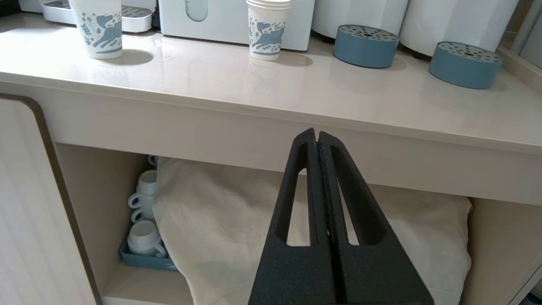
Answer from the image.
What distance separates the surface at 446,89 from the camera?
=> about 590 mm
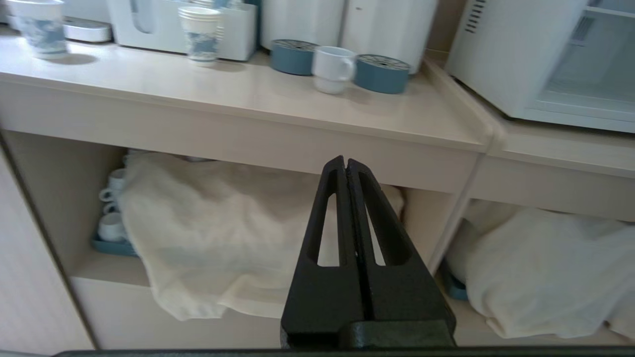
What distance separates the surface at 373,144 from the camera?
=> about 537 mm
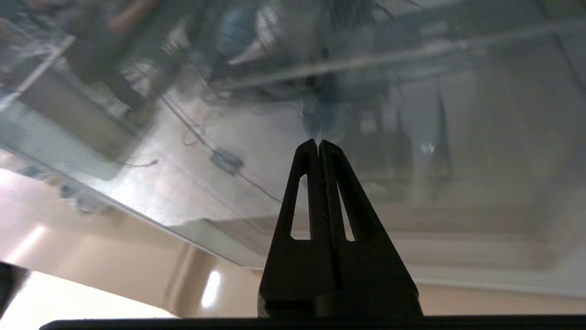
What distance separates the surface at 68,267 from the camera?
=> about 547 mm
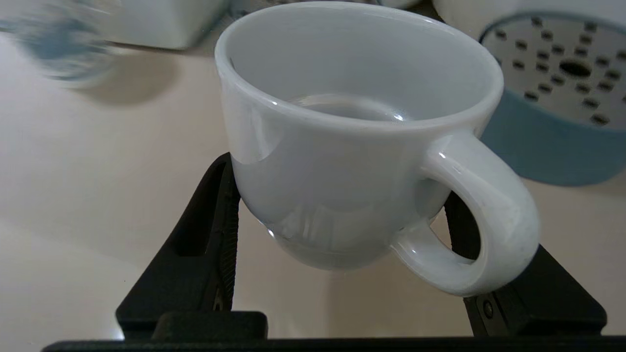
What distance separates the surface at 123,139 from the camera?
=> about 263 mm
